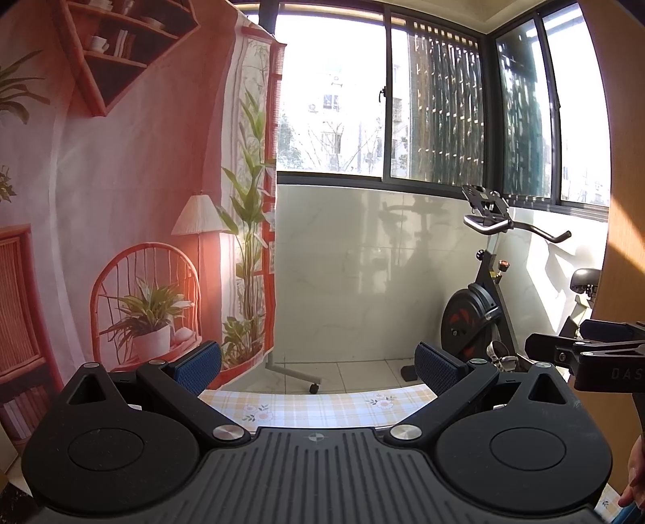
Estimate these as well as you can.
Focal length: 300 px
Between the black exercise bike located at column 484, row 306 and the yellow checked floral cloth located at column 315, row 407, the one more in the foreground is the yellow checked floral cloth.
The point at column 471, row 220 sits one hundred seven centimetres from the camera.
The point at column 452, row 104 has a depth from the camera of one hundred sixty centimetres.
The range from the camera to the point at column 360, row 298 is one hundred sixty-three centimetres.
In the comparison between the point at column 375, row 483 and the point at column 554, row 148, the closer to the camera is the point at column 375, row 483.
